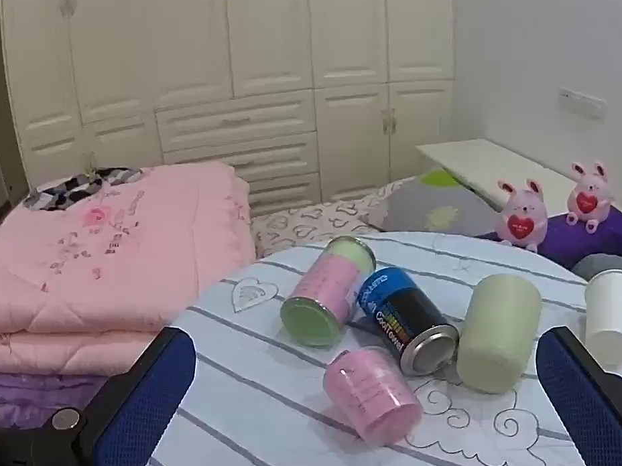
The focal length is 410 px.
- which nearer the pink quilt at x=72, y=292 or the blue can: The blue can
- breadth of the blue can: 0.055 m
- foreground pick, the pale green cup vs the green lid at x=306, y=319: The pale green cup
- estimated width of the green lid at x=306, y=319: 0.065 m
